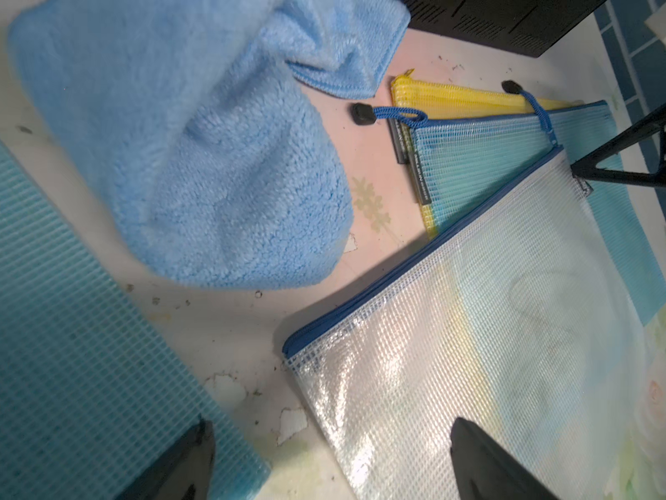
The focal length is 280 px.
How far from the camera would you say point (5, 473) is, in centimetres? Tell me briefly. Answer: Looking through the camera, point (5, 473) is about 8.5 cm away.
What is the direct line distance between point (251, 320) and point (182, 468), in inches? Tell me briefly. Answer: A string stretched from point (251, 320) to point (182, 468) would measure 2.5 in.
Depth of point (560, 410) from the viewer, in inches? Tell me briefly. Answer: Point (560, 410) has a depth from the camera of 8.3 in.
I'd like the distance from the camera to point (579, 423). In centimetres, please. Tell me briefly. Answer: In camera coordinates, point (579, 423) has a depth of 21.8 cm.
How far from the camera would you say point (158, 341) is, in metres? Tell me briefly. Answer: Looking through the camera, point (158, 341) is about 0.111 m away.
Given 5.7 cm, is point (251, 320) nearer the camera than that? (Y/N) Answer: N.
